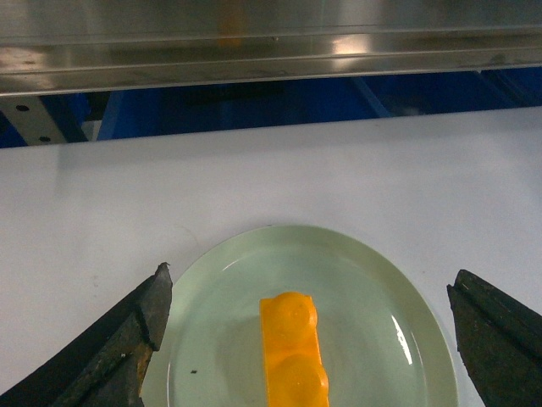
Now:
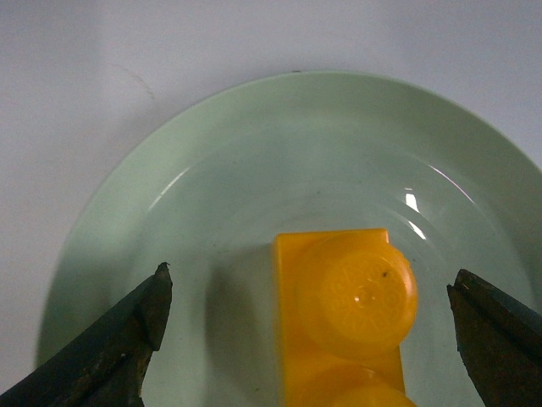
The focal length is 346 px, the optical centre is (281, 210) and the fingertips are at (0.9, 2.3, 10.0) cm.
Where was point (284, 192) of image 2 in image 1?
[265, 287]
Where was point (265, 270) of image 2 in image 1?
[256, 330]
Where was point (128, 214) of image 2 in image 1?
[184, 301]
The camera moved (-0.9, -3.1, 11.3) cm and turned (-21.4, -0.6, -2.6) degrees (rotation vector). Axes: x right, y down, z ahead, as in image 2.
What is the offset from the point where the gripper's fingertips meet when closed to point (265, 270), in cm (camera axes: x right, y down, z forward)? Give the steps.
In image 1: (256, 330)
Lens distortion: small
Corrected for the turn = (256, 330) rotated by (21.4, 0.6, 2.6) degrees = (259, 195)
Parallax in y = 195 − 270 = -75 px
Pixels from centre = 195 − 210 = -15 px
Depth = (focal length × move down − pixels from centre × move ahead) / parallax = (346 × (-3.1) − (-15) × 11.3) / (-75) = (-1072.6 − (-169.5)) / (-75) = -903.1 / (-75) = 12.0 cm
Right of the camera = (x − centre x) × depth / focal length = (265 − 281) × 12.0 / 346 = -0.6 cm
Down from the camera = (y − centre y) × depth / focal length = (270 − 210) × 12.0 / 346 = 2.1 cm
Offset = (right, down, depth) − fingertips = (-0.6, 2.1, 12.0) − (0.9, 2.3, 10.0) = (-1.5, -0.2, 2.0) cm
Would closing now pinch that exact spot? no
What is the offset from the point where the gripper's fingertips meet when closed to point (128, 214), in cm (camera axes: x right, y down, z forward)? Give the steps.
In image 1: (184, 301)
Lens distortion: small
Corrected for the turn = (184, 301) rotated by (21.4, 0.6, 2.6) degrees = (189, 165)
Parallax in x = 189 − 128 = 61 px
Pixels from centre = 189 − 281 = -92 px
Depth = (focal length × move right − pixels from centre × move ahead) / parallax = (346 × (-0.9) − (-92) × 11.3) / 61 = (-311.4 − (-1039.6)) / 61 = 728.2 / 61 = 11.9 cm
Right of the camera = (x − centre x) × depth / focal length = (128 − 281) × 11.9 / 346 = -5.3 cm
Down from the camera = (y − centre y) × depth / focal length = (214 − 210) × 11.9 / 346 = 0.1 cm
Offset = (right, down, depth) − fingertips = (-5.3, 0.1, 11.9) − (0.9, 2.3, 10.0) = (-6.2, -2.2, 1.9) cm
Would closing now pinch that exact spot? no
